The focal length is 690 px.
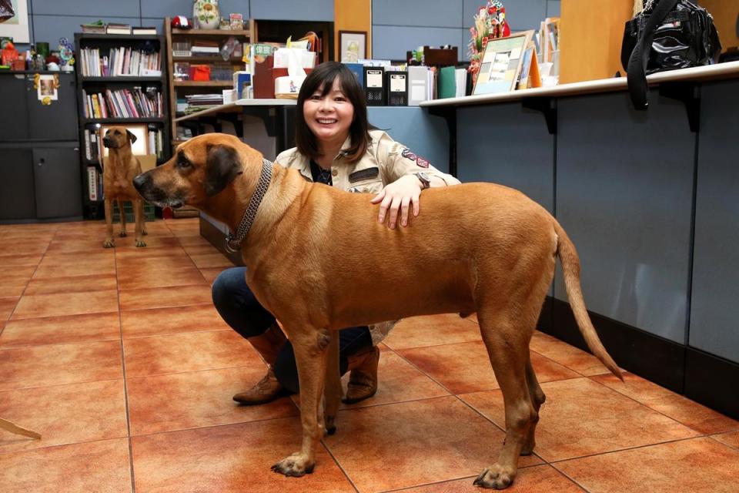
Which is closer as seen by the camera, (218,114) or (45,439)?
(45,439)

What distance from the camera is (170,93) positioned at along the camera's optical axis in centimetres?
816

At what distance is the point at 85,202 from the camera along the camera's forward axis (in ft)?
26.4

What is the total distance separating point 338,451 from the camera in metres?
2.09

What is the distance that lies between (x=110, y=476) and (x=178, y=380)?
812mm

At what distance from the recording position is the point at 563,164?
3111 millimetres

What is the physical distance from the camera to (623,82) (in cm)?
241

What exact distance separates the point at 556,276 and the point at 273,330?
1.44 meters

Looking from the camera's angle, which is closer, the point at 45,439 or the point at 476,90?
the point at 45,439

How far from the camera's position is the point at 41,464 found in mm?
2008

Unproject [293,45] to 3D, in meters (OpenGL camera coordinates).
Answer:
(-0.46, 1.20, -4.14)

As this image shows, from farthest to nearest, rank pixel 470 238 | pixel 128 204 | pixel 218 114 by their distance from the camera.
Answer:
pixel 128 204, pixel 218 114, pixel 470 238

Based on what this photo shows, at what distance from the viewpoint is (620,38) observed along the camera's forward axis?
3.45 meters

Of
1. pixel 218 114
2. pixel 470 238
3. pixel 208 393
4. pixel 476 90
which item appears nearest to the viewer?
pixel 470 238

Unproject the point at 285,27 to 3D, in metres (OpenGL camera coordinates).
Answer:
(-1.19, 3.08, -9.70)

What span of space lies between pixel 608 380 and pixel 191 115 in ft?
14.7

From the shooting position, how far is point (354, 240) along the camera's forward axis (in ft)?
6.07

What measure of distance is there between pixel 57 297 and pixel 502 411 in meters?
2.99

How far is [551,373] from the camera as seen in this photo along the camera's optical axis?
2.75 metres

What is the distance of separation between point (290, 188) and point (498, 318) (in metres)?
0.67

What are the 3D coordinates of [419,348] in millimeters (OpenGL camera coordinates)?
(226, -464, -3135)

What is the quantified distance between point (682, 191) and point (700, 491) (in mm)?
1094

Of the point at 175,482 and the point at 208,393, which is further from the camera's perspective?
the point at 208,393
